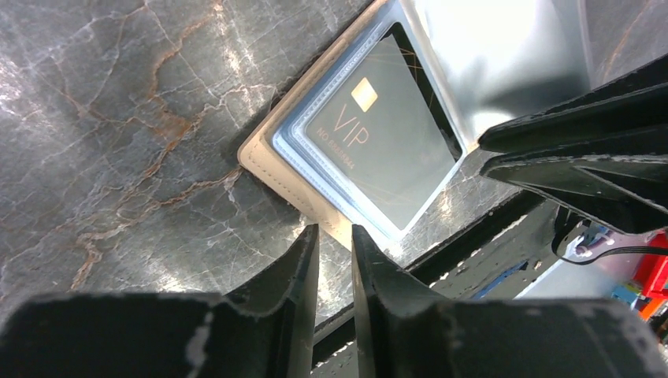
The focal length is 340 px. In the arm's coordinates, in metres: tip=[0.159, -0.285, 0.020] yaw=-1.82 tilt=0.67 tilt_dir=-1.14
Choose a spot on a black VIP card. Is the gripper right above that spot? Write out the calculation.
Black VIP card: pixel (379, 129)
Spot straight below the gripper: (320, 218)
Offset right in the image ≈ 0.021 m
Offset up in the image ≈ 0.043 m
Image right, in the arm's axes = (cos(yaw), sin(yaw)) = (cos(-1.82), sin(-1.82)) = (-0.247, -0.969)
Image up, in the arm's axes = (-sin(yaw), cos(yaw)) = (0.969, -0.247)
Move = offset right × image right + offset up × image up = 0.021 × (-0.247, -0.969) + 0.043 × (0.969, -0.247) = (0.036, -0.031) m
New position = tip + move = (0.159, -0.285) + (0.036, -0.031) = (0.195, -0.316) m
Length of the move = √(0.036² + (-0.031)²) = 0.048 m
Lined up (within 0.02 m)? 0.048 ≥ 0.02, so no
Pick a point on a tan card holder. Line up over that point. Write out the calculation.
Tan card holder: pixel (261, 161)
Spot straight below the gripper: (320, 218)
Offset right in the image ≈ -0.027 m
Offset up in the image ≈ 0.037 m
Image right, in the arm's axes = (cos(yaw), sin(yaw)) = (cos(-1.82), sin(-1.82)) = (-0.247, -0.969)
Image up, in the arm's axes = (-sin(yaw), cos(yaw)) = (0.969, -0.247)
Move = offset right × image right + offset up × image up = -0.027 × (-0.247, -0.969) + 0.037 × (0.969, -0.247) = (0.043, 0.017) m
New position = tip + move = (0.159, -0.285) + (0.043, 0.017) = (0.202, -0.268) m
Length of the move = √(0.043² + 0.017²) = 0.046 m
Lined up already (within 0.02 m)? 0.046 ≥ 0.02, so no
